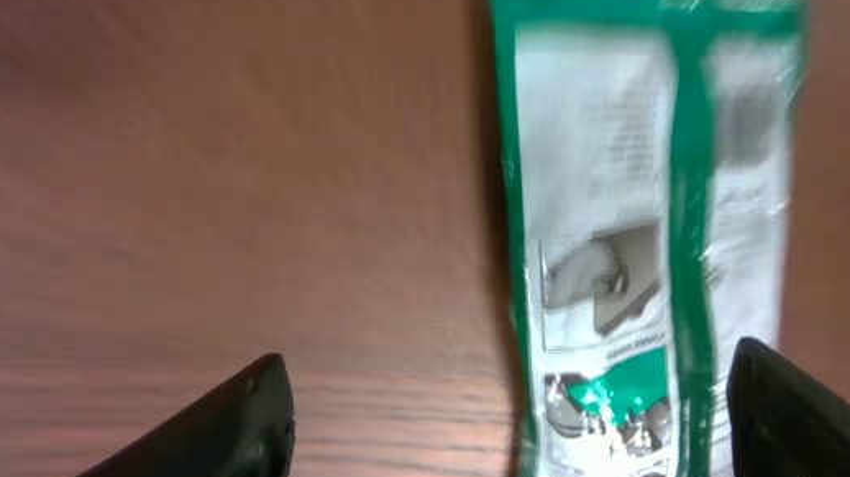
Query: I need to center on the green packet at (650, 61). Shift left or right? Answer in a sentence.
Result: To center on the green packet, the arm must translate right.
Query: In the direction the gripper is pointing, how far off is the green packet? Answer in a sentence.
Result: Projected onto the approach axis, the distance from the fingertips to the green packet comes to 10.9 cm.
Query: on the wrist cam picture how far up or down is the green packet from where the fingers aim
Answer in a sentence.
Result: In the gripper frame, the vertical correction needed to align with the green packet is 3.4 cm up.
